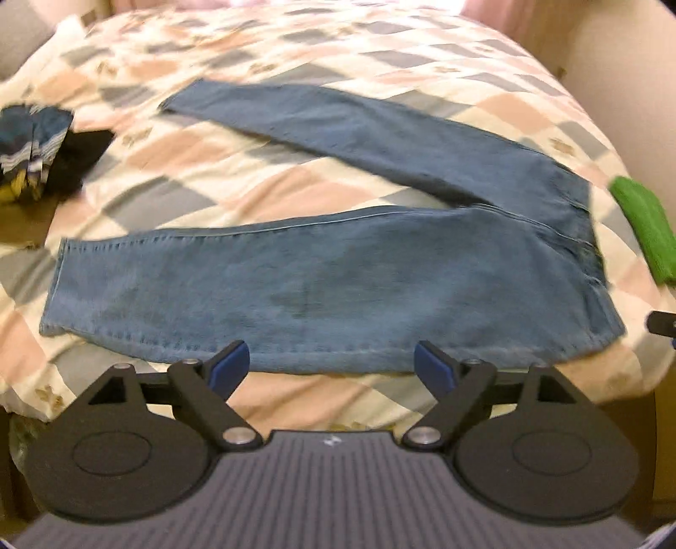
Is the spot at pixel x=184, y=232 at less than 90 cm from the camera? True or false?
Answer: True.
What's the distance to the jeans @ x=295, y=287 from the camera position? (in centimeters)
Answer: 36.4 cm.
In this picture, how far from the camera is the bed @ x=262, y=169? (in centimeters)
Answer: 47.5 cm.
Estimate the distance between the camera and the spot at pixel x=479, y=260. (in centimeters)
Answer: 39.2 cm.
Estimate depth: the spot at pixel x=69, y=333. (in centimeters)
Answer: 31.4 cm.
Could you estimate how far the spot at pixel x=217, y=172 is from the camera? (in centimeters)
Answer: 46.9 cm.
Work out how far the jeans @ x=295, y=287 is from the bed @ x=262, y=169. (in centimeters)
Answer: 22.3 cm.
